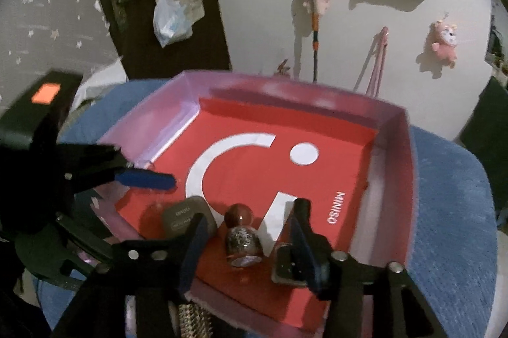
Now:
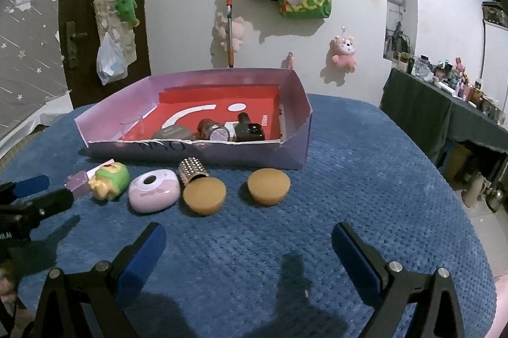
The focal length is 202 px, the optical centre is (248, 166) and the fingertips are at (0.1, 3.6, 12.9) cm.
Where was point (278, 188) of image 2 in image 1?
out of view
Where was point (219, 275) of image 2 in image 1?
out of view
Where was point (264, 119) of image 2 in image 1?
[337, 202]
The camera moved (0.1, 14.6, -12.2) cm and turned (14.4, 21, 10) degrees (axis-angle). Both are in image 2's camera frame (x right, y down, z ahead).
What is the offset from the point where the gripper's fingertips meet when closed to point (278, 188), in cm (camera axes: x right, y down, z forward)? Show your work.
In image 1: out of view, so can't triangulate
Depth by eye ≈ 17.0 cm
Right of the camera = (x - centre x) × depth / focal length = (278 - 248) × 17.0 / 202 = 2.5 cm
Down from the camera = (y - centre y) × depth / focal length = (188 - 166) × 17.0 / 202 = 1.9 cm
From the fingertips = (right, down, depth) - fingertips = (2.5, 1.9, 17.0) - (0.1, 3.6, 12.9) = (2.4, -1.7, 4.1) cm
Would the fingertips close on that exact spot? no
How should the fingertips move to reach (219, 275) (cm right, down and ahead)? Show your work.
In image 1: out of view, so can't triangulate
Depth by eye ≈ 12.3 cm
Right of the camera ≈ -2.0 cm
Down from the camera ≈ 7.5 cm
From the fingertips = (right, down, depth) - fingertips = (-2.0, 7.5, 12.3) - (0.1, 3.6, 12.9) = (-2.1, 3.9, -0.6) cm
Would the fingertips close on that exact spot? no
